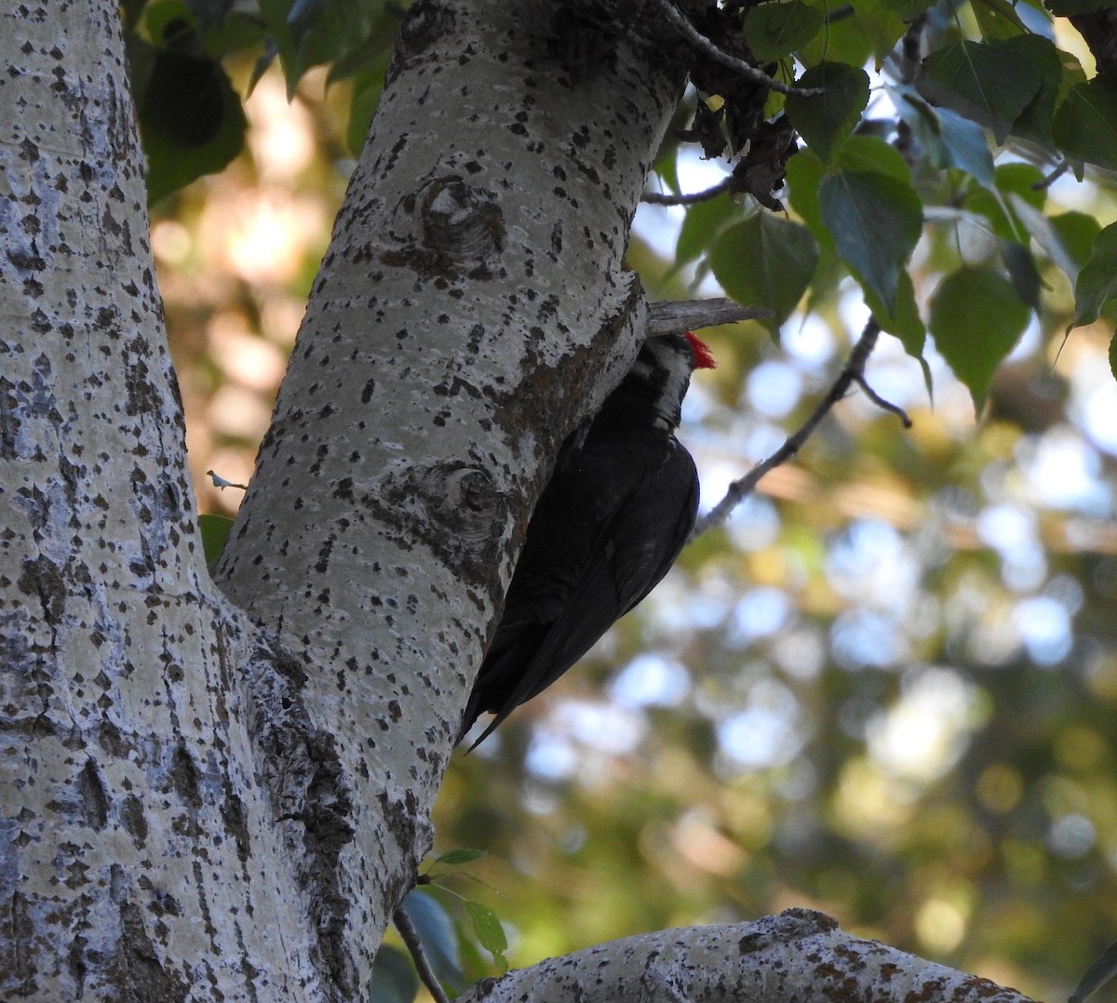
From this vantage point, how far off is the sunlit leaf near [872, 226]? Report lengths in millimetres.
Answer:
1356 mm
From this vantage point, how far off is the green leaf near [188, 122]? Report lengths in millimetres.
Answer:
1553 mm
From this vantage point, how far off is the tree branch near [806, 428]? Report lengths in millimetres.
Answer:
1692 mm
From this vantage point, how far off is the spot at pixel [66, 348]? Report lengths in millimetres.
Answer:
962 mm
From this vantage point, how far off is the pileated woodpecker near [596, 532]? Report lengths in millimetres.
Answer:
1792 mm
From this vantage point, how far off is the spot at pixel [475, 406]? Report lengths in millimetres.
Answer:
1149 mm
